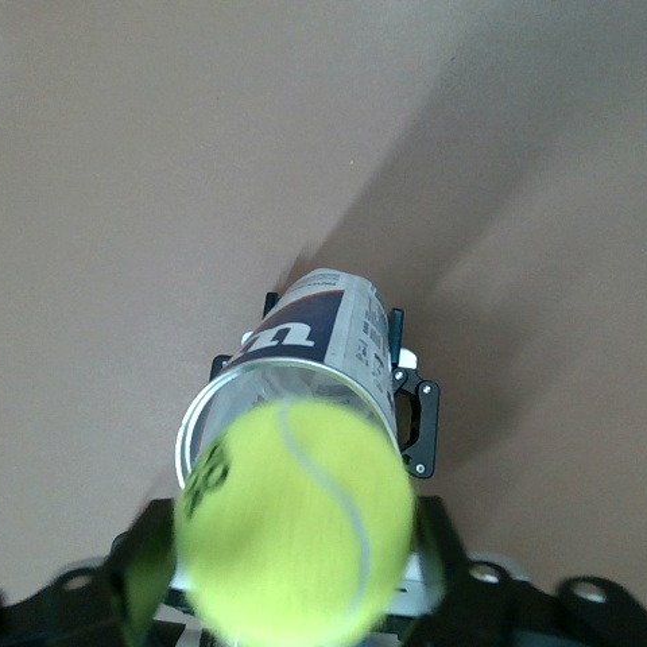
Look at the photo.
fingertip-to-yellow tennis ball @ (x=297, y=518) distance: 38 mm
